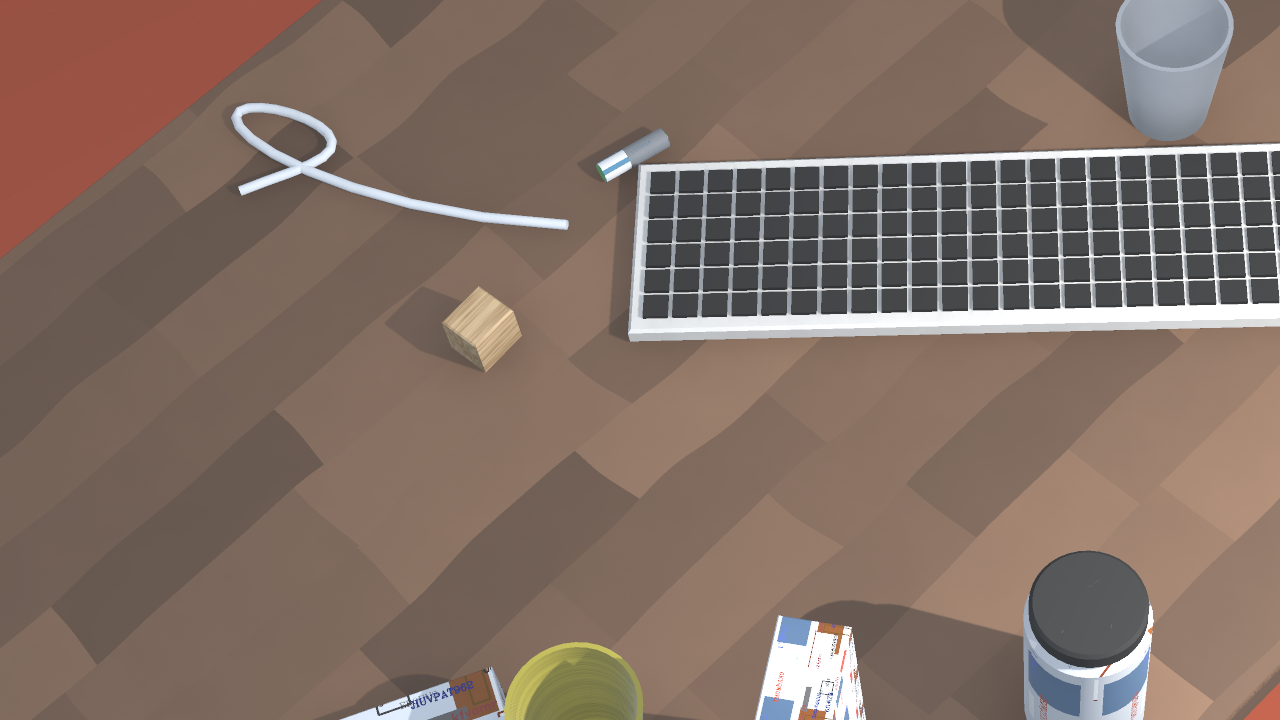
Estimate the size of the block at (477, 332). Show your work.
Physical size ≈ 4.2 cm
Opposite edges: (459, 351), (505, 305)
Size in pixels = √((505 − 459)² + (351 − 305)²) = 65 px
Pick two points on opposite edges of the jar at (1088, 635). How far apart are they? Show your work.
Physical size ≈ 6.6 cm
Opposite edges: (1024, 635), (1151, 635)
Size in pixels = 1151 − 1024 = 127 px
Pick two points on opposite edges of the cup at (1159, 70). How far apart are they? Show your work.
Physical size ≈ 6.0 cm
Opposite edges: (1122, 70), (1220, 70)
Size in pixels = 1220 − 1122 = 98 px
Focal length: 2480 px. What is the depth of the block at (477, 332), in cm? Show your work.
Distance = focal length × physical size ÷ size in pixels = 2480 × 4.2 ÷ 65 = 160.2 cm
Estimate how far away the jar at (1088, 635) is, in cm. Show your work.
Distance = focal length × physical size ÷ size in pixels = 2480 × 6.6 ÷ 127 = 128.9 cm
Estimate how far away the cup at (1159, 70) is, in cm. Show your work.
Distance = focal length × physical size ÷ size in pixels = 2480 × 6.0 ÷ 98 = 151.8 cm
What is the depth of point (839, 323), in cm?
156.3
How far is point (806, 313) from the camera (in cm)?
156.8
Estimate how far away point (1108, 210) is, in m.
1.574
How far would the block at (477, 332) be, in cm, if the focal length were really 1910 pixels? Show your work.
Distance = focal length × physical size ÷ size in pixels = 1910 × 4.2 ÷ 65 = 123.4 cm
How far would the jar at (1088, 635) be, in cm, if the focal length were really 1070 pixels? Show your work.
Distance = focal length × physical size ÷ size in pixels = 1070 × 6.6 ÷ 127 = 55.6 cm
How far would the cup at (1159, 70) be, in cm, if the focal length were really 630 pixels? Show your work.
Distance = focal length × physical size ÷ size in pixels = 630 × 6.0 ÷ 98 = 38.6 cm
